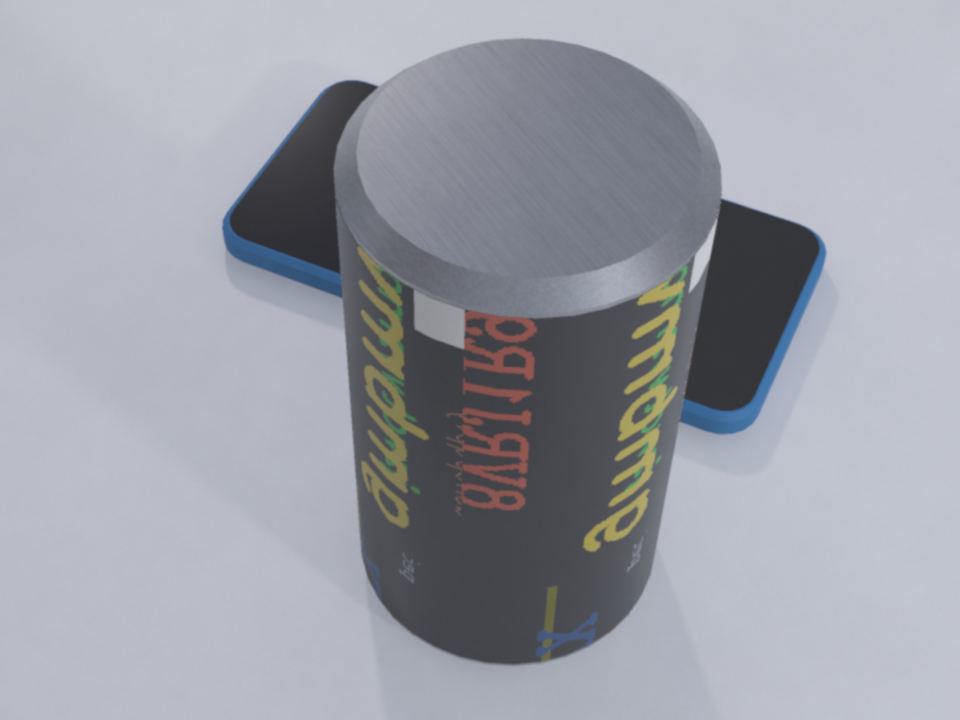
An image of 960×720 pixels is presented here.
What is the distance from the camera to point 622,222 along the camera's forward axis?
0.26 meters

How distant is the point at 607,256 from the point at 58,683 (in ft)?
0.54

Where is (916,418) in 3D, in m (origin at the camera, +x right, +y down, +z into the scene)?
(0.105, 0.014, 0.394)

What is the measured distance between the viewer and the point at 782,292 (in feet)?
1.34

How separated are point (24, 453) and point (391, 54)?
16.5 centimetres

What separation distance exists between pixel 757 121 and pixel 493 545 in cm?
19.7

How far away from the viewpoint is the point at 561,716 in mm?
342

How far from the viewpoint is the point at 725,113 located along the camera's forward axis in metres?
0.46

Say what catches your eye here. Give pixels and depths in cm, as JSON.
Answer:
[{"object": "can", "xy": [519, 337], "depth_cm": 26.1}]

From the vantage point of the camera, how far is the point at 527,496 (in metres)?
0.30

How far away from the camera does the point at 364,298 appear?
276 mm

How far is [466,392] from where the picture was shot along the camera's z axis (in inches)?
10.81

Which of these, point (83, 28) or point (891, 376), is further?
point (83, 28)

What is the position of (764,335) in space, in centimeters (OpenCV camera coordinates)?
(7.0, -0.6, 39.9)

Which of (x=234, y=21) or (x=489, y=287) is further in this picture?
(x=234, y=21)

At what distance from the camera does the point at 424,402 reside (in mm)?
282

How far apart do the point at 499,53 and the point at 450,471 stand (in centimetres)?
7.5
